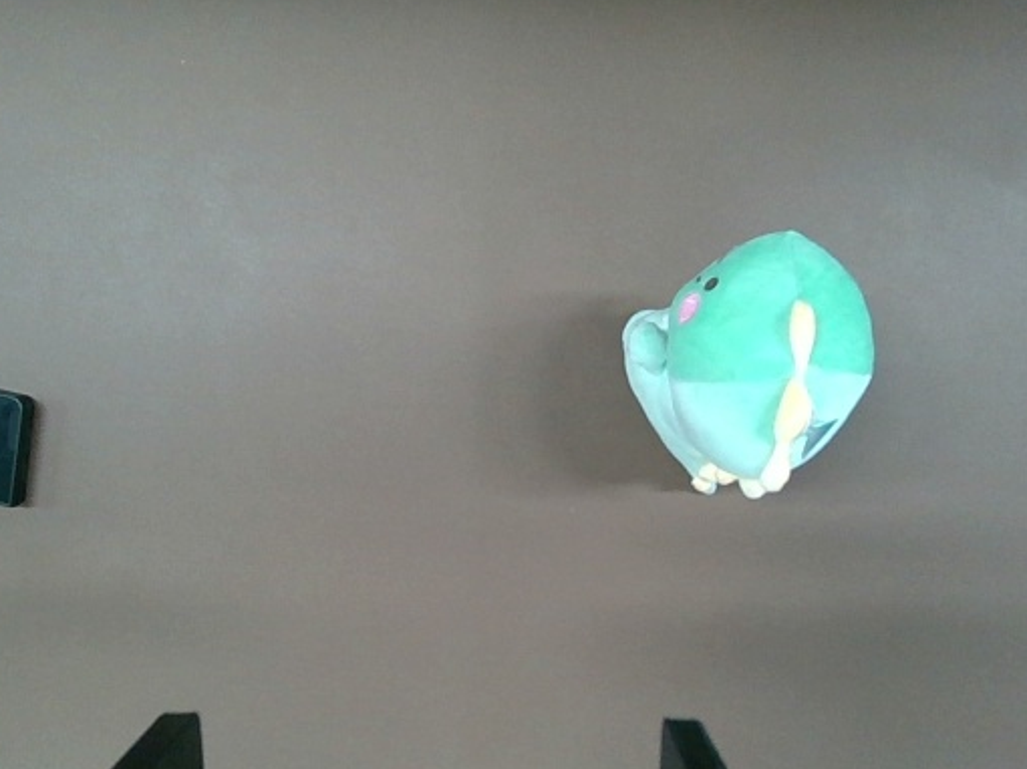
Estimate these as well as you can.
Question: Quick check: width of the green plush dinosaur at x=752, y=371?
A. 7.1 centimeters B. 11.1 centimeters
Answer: B. 11.1 centimeters

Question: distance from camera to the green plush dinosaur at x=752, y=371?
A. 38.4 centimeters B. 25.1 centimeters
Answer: A. 38.4 centimeters

